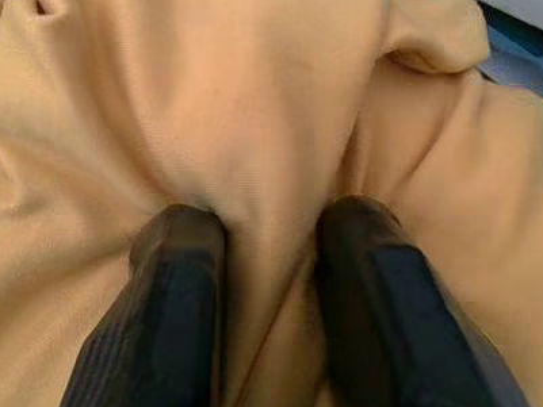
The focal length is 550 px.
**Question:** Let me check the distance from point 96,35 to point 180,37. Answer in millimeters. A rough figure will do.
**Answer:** 16

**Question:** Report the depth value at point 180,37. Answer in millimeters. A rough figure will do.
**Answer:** 98

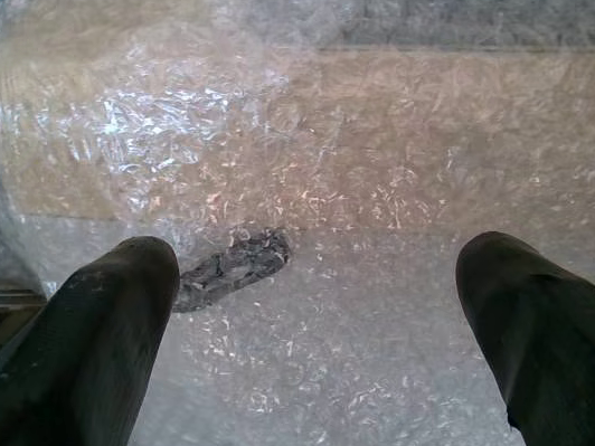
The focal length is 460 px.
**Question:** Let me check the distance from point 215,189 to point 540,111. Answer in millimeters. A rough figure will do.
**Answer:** 105

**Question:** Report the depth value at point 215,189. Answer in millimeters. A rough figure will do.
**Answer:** 157

